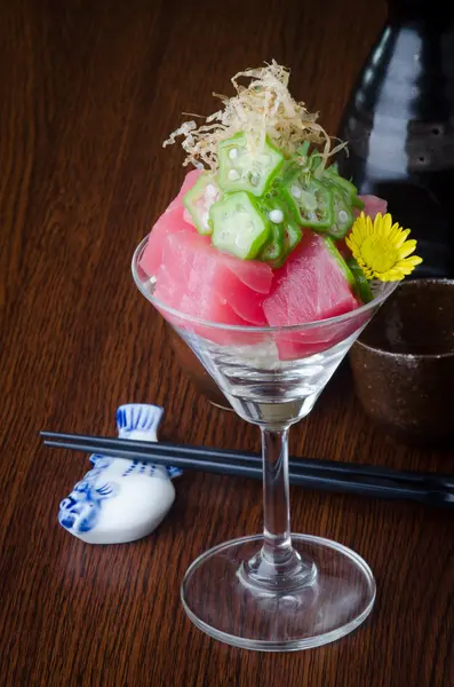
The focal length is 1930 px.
the blue and white porcelain chopstick rest aperture needed	32mm
width of the glass stem	9mm
width across the raw tuna slice seen at [309, 299]	29mm
the glass base actual length	67mm
approx. length of the glass stem	49mm
